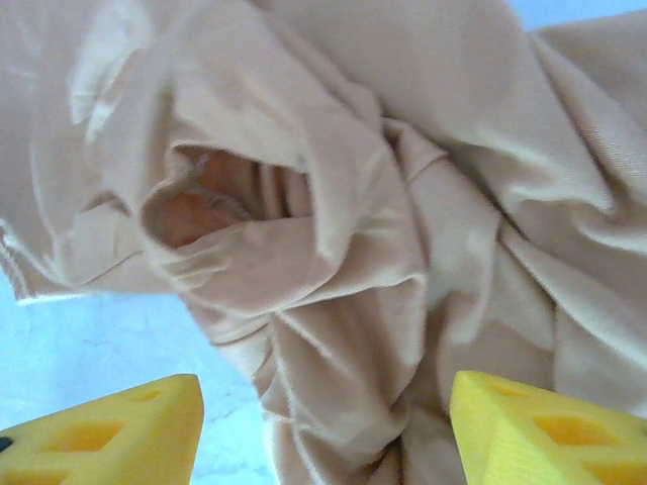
If you measured from the camera, would the surface at x=106, y=245 or the surface at x=232, y=182 be closer?
the surface at x=232, y=182
For this image, determine the depth of the surface at x=373, y=98. Roughly is fine.
~13 centimeters
Could you estimate how far the surface at x=586, y=417 is from the camera? Roughly is fine.
~7 centimeters
Is the surface at x=338, y=465 nearer than 10 centimeters to the camera or not?
no
Estimate the distance between the camera and the surface at x=384, y=44. Roughly is fine.
~13 centimeters
What's the camera depth reading for the surface at x=188, y=280? Roughly is fine.
~14 centimeters
